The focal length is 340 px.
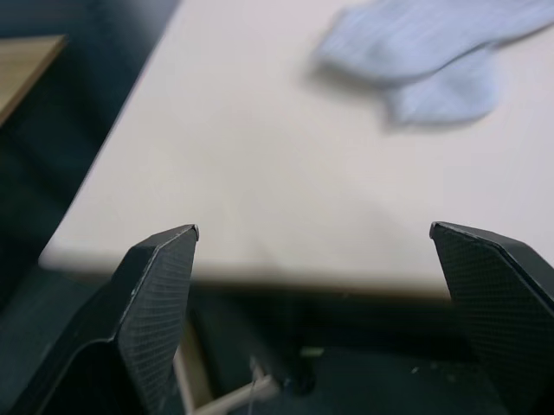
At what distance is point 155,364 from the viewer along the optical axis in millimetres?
68

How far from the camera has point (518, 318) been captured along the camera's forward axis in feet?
0.218

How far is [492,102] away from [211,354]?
790 mm

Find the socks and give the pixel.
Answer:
(441,52)

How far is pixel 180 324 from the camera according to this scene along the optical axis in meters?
0.087

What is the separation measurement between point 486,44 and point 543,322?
219 mm

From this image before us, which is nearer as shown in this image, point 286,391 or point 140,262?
point 140,262

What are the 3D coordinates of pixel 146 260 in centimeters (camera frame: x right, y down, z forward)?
(-2.7, 1.1, 7.1)

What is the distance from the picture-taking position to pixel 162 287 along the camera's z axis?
7.4 centimetres

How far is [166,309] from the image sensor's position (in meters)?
0.076

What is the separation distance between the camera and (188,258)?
0.096 meters

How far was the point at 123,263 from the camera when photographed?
0.234 ft

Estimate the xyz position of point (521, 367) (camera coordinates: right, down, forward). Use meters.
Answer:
(0.049, 0.032, 0.066)

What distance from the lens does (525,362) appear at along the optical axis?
0.065 meters

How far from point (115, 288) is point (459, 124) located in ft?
0.668

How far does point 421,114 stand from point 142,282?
0.607ft

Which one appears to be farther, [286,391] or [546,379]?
[286,391]

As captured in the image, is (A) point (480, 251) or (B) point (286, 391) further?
(B) point (286, 391)
